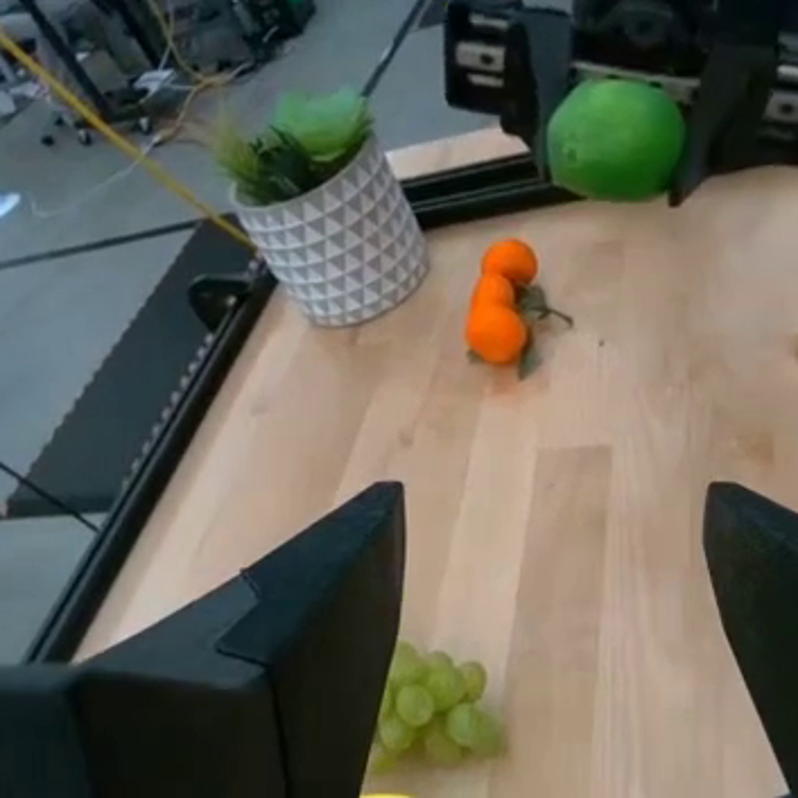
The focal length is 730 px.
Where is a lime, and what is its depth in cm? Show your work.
Pixel: (616, 123)
Opposite edges: (548, 140), (683, 140)
Span in the image = 683 - 548 = 135 px
True span: about 5.2 cm
Distance = focal length * true span / span in the image = 730 * 5.2 / 135 = 28.1 cm
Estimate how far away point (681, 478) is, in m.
0.423
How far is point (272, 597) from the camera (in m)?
0.070
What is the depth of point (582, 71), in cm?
33.3
